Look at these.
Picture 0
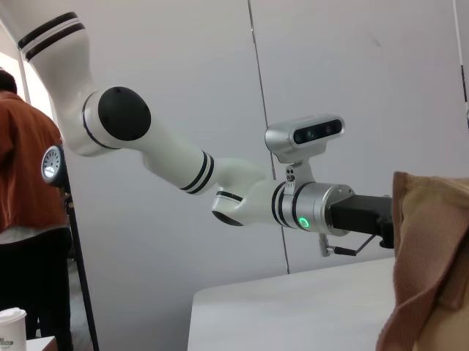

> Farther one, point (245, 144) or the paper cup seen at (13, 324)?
The paper cup seen at (13, 324).
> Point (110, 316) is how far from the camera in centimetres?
About 88.6 centimetres.
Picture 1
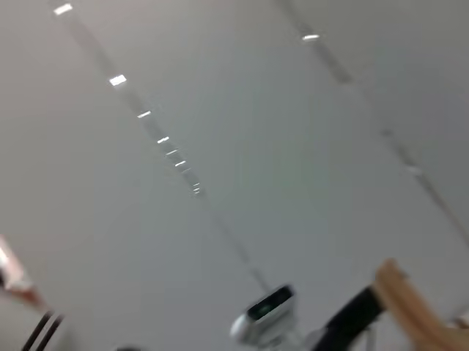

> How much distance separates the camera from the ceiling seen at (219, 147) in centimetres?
About 93.3 centimetres.
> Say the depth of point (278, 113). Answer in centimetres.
About 94.9 centimetres.
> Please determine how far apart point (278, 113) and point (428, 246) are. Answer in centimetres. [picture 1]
About 41.9 centimetres.
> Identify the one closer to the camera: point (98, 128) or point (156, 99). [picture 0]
Point (98, 128).
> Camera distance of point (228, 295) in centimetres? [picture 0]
About 81.6 centimetres.
